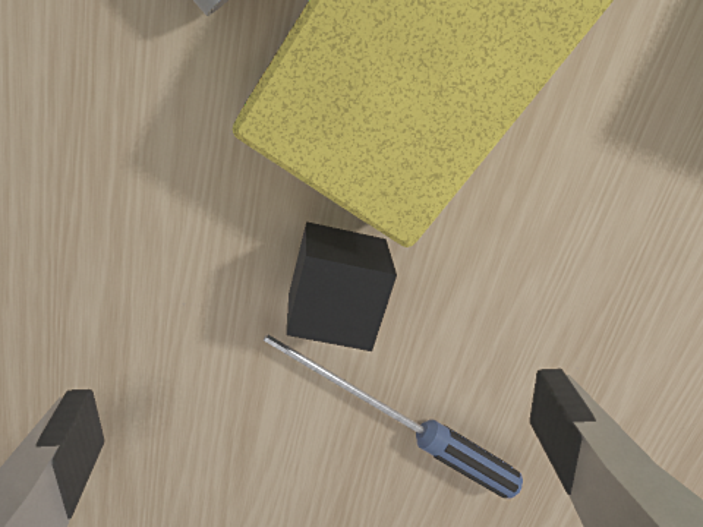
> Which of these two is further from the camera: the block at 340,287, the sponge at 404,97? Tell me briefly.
I think the block.
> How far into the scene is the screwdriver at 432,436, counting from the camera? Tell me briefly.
Looks like 24.6 cm.
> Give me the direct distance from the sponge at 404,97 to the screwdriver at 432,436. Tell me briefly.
Roughly 14.5 cm.
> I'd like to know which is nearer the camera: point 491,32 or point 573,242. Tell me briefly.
The nearer one is point 491,32.
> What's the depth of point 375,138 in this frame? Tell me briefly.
Point 375,138 sits about 16.8 cm away.
